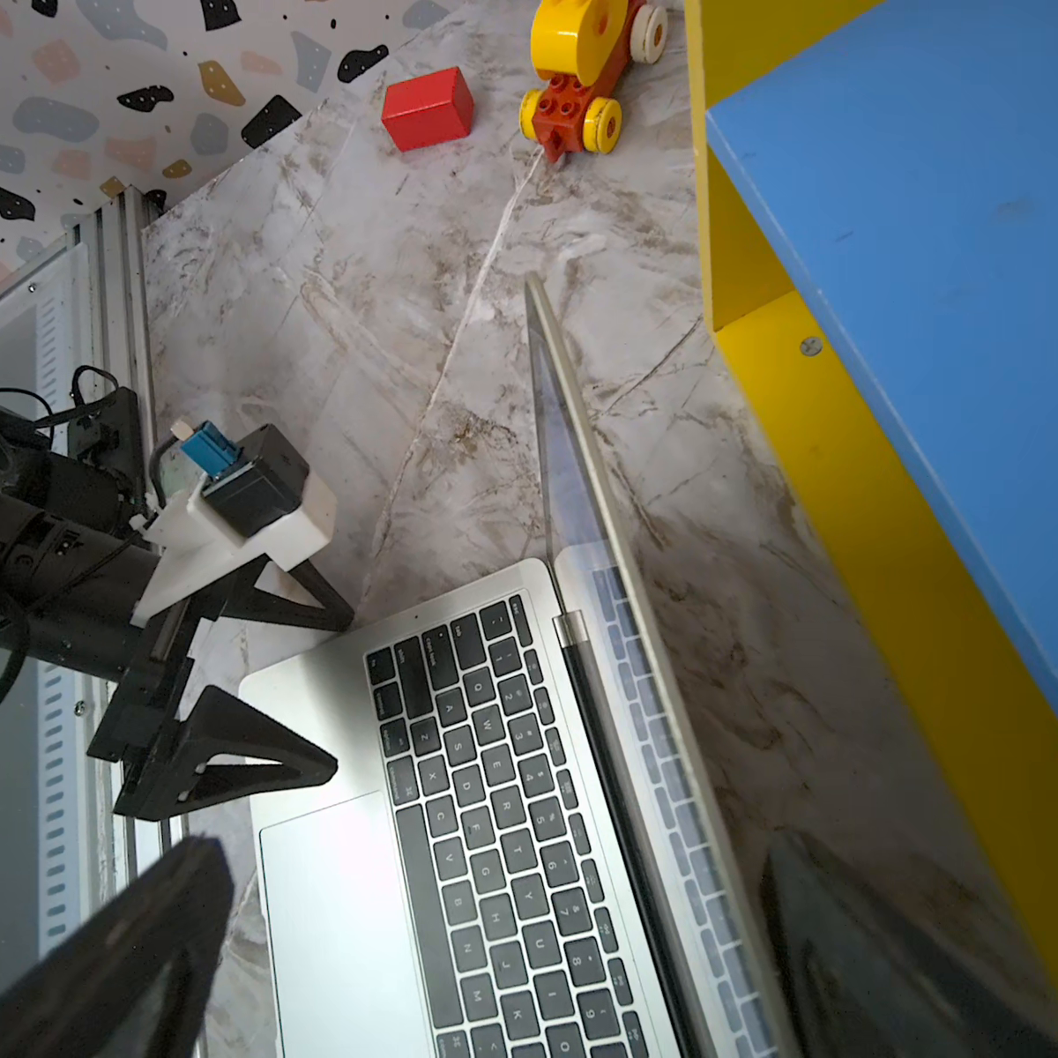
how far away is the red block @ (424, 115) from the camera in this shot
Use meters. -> The red block @ (424, 115) sits about 0.416 m away.
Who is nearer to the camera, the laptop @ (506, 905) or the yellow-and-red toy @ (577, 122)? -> The laptop, I think.
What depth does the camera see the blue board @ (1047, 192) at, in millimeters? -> Depth: 153 mm.
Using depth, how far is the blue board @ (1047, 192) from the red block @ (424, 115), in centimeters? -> Looks like 37.7 cm.
